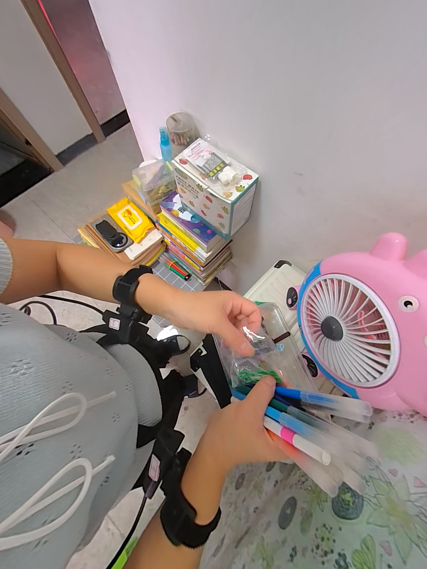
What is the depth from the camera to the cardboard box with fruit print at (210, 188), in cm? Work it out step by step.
Edge pixels: (173, 159), (249, 218)
True span across the view ≈ 25.3 cm
Span in the image = sqrt((249 - 173)^2 + (218 - 159)^2) = 96 px
Focal length ≈ 200 px
Distance from the camera = focal length * true span / span in the image = 200 * 25.3 / 96 = 52.7 cm
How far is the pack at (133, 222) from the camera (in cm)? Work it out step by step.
Edge pixels: (112, 205), (144, 237)
True span across the view ≈ 17.9 cm
Span in the image = sqrt((144 - 112)^2 + (237 - 205)^2) = 45 px
Distance from the camera = focal length * true span / span in the image = 200 * 17.9 / 45 = 79.6 cm
